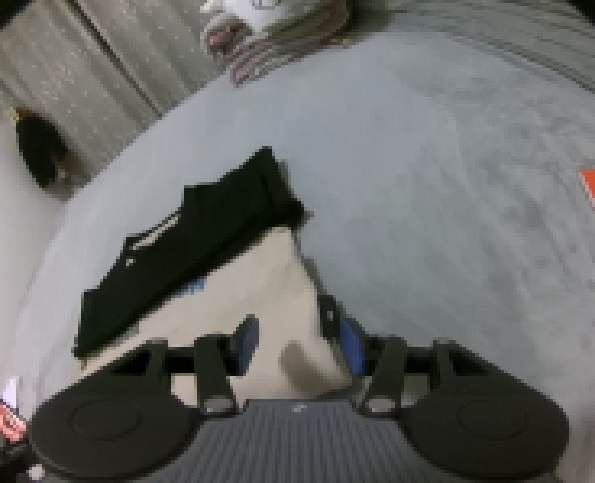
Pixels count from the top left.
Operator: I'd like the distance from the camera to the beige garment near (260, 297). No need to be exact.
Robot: 222 millimeters
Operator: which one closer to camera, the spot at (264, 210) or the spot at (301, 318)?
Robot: The spot at (301, 318)
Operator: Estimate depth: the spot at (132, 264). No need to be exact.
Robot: 365 millimeters
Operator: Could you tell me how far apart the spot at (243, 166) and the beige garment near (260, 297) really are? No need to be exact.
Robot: 201 millimeters
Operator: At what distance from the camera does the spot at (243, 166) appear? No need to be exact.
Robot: 346 millimeters
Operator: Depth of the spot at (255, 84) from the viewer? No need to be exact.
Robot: 698 millimeters
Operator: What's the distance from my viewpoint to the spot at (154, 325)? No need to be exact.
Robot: 271 millimeters
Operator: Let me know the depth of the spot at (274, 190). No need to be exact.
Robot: 285 millimeters
